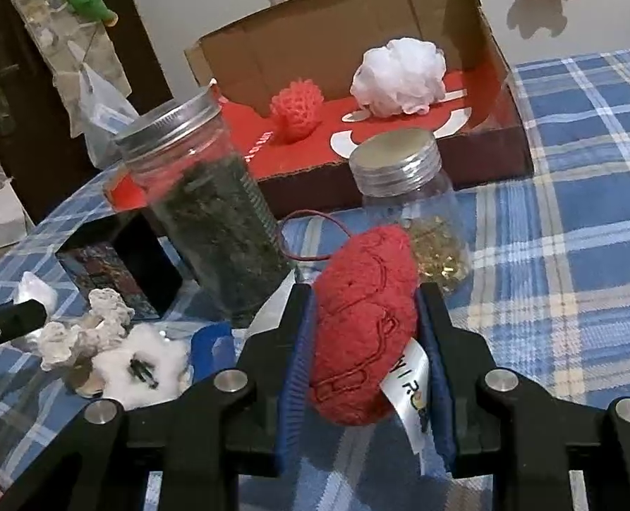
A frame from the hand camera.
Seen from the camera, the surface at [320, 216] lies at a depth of 30.7 centimetres.
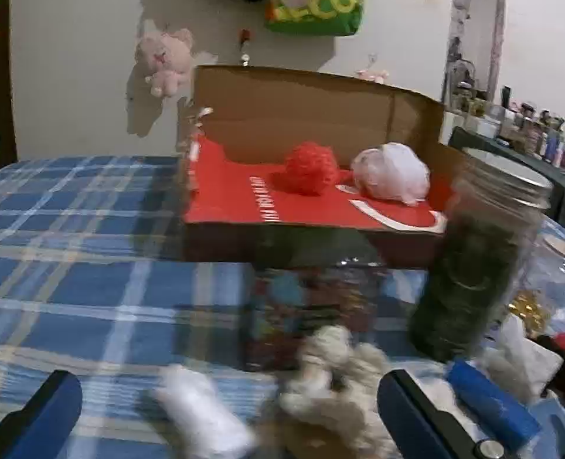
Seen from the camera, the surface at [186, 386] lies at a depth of 13.8 centimetres.
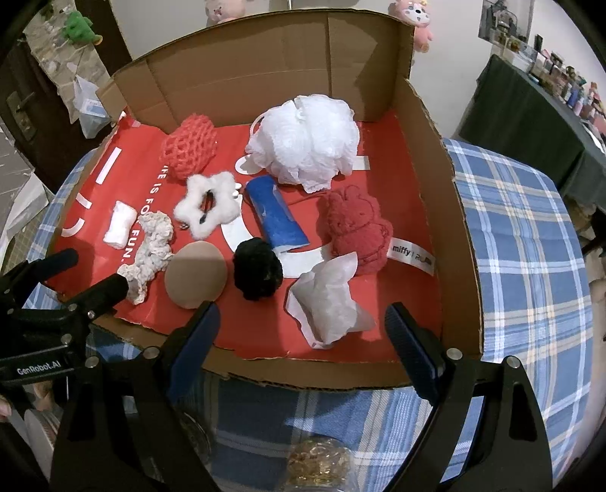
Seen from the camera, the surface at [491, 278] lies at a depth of 14.8 centimetres.
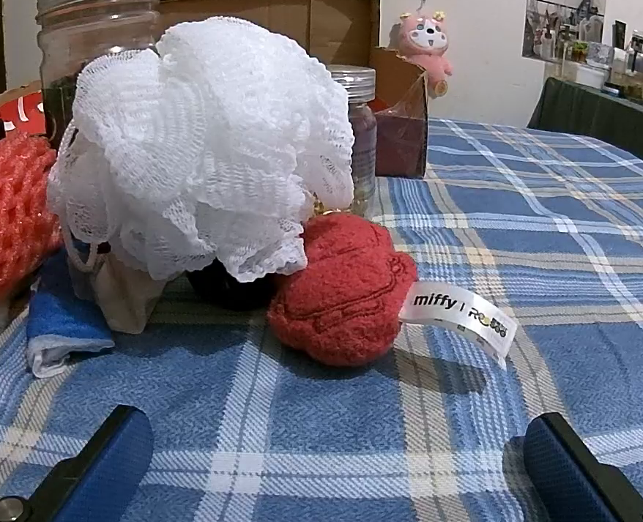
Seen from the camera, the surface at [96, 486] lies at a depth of 7.4 centimetres.
